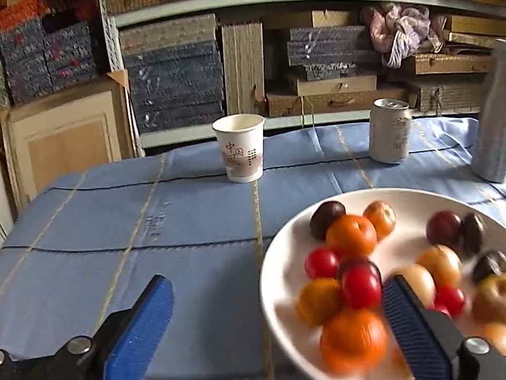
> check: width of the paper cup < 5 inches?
Yes
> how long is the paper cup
Around 4.0 inches long.
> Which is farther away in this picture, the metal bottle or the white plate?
The metal bottle is further away.
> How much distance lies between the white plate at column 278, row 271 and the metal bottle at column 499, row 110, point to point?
Best guess: 14.6 inches.
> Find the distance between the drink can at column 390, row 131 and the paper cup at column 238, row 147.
Roughly 8.6 inches in a straight line.
